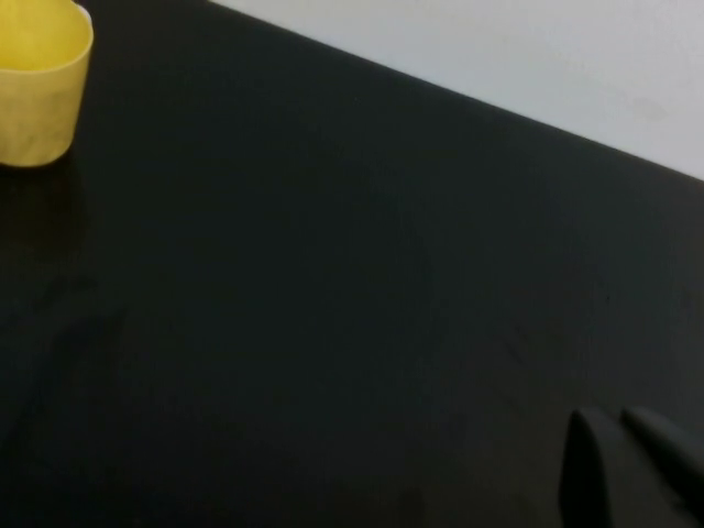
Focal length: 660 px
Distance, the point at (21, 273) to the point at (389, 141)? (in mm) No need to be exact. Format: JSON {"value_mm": 311}
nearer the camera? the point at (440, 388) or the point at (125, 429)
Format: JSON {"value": "point at (125, 429)"}
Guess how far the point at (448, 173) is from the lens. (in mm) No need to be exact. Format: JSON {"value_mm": 574}
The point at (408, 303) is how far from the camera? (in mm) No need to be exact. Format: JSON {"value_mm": 480}
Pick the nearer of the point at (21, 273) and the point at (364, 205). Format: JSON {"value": "point at (21, 273)"}
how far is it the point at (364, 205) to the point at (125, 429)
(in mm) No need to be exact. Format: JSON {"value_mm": 247}
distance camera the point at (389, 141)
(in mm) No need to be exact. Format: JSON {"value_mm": 570}
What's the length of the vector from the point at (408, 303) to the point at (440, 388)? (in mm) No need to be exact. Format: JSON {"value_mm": 67}
